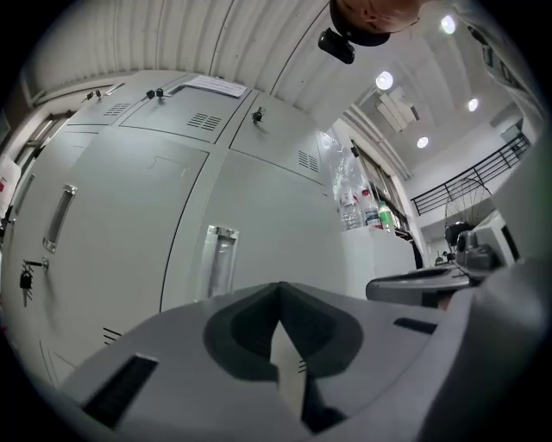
### Is pixel (272,239) farther from the camera than pixel (348,130)? Write 1 for yes and 0 for no.
0

### Is pixel (315,205) farther from the camera than pixel (185,279)? Write 1 for yes and 0 for no.
1

### Is pixel (254,175) farther from the camera than pixel (315,157)? Write 1 for yes and 0 for no.
0

### is pixel (282,144) closer than 20cm to the camera
Write 1 for yes and 0 for no.
0

